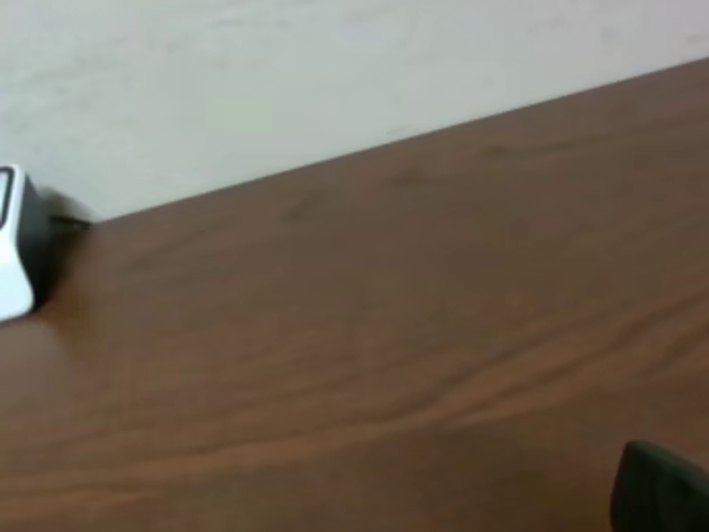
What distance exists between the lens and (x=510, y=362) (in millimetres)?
351

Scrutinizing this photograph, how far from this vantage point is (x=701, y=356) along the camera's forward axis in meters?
0.33

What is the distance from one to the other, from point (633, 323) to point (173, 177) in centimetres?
40.3

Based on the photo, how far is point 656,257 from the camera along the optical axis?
401 millimetres

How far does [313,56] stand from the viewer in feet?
1.87

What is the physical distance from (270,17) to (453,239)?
247 millimetres

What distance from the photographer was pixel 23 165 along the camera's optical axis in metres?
0.57

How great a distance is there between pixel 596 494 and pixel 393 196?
0.30 m

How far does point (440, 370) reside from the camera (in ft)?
1.17

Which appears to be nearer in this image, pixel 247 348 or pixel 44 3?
pixel 247 348

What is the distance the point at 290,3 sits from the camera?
0.55 m

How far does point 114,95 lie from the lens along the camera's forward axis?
21.63 inches

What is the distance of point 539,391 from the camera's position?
33.1 centimetres

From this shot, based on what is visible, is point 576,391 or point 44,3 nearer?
point 576,391

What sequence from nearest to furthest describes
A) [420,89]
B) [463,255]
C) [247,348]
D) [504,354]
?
[504,354], [247,348], [463,255], [420,89]

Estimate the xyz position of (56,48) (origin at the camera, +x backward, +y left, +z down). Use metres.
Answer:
(-0.522, 0.245, -0.180)

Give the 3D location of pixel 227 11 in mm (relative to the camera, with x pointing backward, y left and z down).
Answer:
(-537, 105, -209)

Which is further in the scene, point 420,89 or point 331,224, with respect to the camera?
point 420,89

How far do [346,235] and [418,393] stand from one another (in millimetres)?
172

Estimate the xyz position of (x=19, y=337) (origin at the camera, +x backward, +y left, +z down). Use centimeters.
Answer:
(-46.0, 24.5, 5.3)

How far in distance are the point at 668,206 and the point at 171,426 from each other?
33.1cm

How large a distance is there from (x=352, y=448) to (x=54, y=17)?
1.379ft

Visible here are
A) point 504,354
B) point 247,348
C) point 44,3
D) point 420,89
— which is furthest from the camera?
point 420,89
